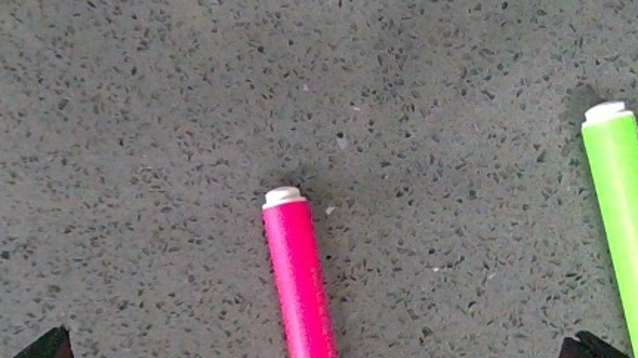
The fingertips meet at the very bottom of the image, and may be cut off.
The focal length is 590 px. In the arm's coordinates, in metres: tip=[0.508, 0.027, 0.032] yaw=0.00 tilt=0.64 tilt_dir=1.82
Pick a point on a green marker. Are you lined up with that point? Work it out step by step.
Green marker: at (610, 130)
Spot straight below the gripper: (332, 310)
Gap right in the picture ≈ 0.084 m
Gap up in the picture ≈ 0.056 m
Picture right, in the arm's axes = (cos(yaw), sin(yaw)) = (cos(0.00), sin(0.00)) = (1.000, 0.000)
Picture up, in the arm's axes = (-sin(yaw), cos(yaw)) = (0.000, 1.000)
Move = gap right * picture right + gap up * picture up = 0.084 * (1.000, 0.000) + 0.056 * (0.000, 1.000) = (0.084, 0.056) m
New position = tip + move = (0.508, 0.027) + (0.084, 0.056) = (0.592, 0.083) m
Distance to move = sqrt(0.084^2 + 0.056^2) = 0.101 m
Lined up (within 0.02 m)? 0.101 >= 0.02, so no
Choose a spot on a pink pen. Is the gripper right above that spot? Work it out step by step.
Pink pen: at (289, 224)
Spot straight below the gripper: (332, 310)
Gap right in the picture ≈ -0.014 m
Gap up in the picture ≈ 0.028 m
Picture right, in the arm's axes = (cos(yaw), sin(yaw)) = (cos(0.00), sin(0.00)) = (1.000, 0.000)
Picture up, in the arm's axes = (-sin(yaw), cos(yaw)) = (0.000, 1.000)
Move = gap right * picture right + gap up * picture up = -0.014 * (1.000, 0.000) + 0.028 * (0.000, 1.000) = (-0.014, 0.028) m
New position = tip + move = (0.508, 0.027) + (-0.014, 0.028) = (0.494, 0.055) m
Distance to move = sqrt((-0.014)^2 + 0.028^2) = 0.031 m
Lined up (within 0.02 m)? 0.031 >= 0.02, so no
